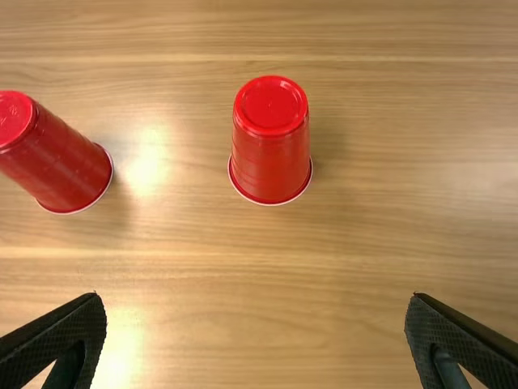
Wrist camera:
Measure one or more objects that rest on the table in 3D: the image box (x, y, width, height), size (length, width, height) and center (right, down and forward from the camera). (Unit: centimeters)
- red plastic cup: [228, 76, 84, 129]; [7.7, 7.6, 11.4]; [1.3, -4.0, 30.8] cm

